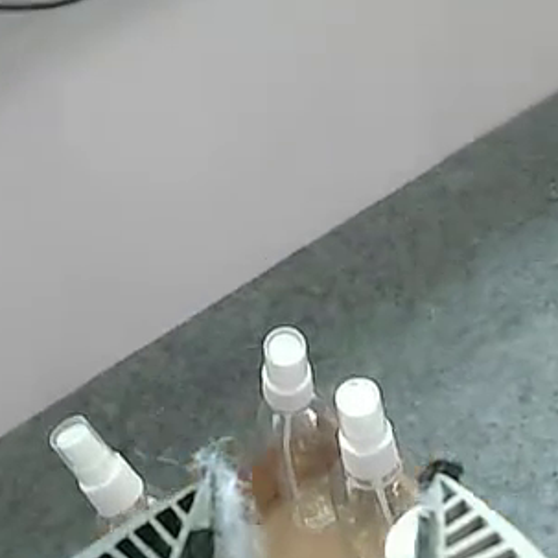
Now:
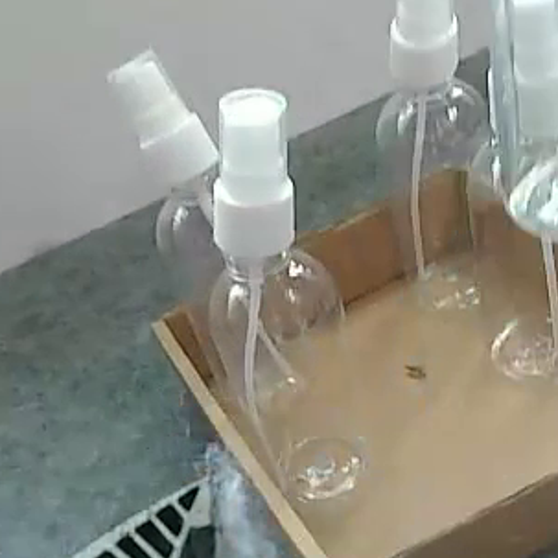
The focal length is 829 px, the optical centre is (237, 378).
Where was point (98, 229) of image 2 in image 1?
[12, 434]
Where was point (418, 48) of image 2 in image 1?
[283, 393]
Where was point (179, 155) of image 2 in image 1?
[114, 495]
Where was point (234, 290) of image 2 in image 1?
out of view
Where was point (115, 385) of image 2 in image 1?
out of view
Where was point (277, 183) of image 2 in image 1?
out of view
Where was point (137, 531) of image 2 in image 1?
on the gripper
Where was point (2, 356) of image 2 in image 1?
out of view
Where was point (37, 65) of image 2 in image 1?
out of view
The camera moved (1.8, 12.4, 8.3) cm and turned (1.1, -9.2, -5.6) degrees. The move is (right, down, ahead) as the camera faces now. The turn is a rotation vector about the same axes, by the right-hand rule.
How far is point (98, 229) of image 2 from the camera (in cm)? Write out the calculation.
Match in image 1: (12, 434)
Lens distortion: small
Corrected for the turn = (12, 434) rotated by (-1.1, 9.2, 5.6) degrees = (145, 433)
Disparity in y = 433 - 229 = 204 px
Pixels from centre = 433 - 378 = 55 px
Depth = (focal length × move down - pixels from centre × move ahead) / disparity = (829 × 12.4 - 55 × 8.3) / 204 = (10279.6 - 456.5) / 204 = 9823.1 / 204 = 48.2 cm
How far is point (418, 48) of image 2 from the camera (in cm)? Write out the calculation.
Match in image 1: (283, 393)
Lens distortion: small
Corrected for the turn = (283, 393) rotated by (-1.1, 9.2, 5.6) degrees = (416, 421)
Disparity in y = 421 - 48 = 373 px
Pixels from centre = 421 - 378 = 43 px
Depth = (focal length × move down - pixels from centre × move ahead) / disparity = (829 × 12.4 - 43 × 8.3) / 373 = (10279.6 - 356.9) / 373 = 9922.7 / 373 = 26.6 cm
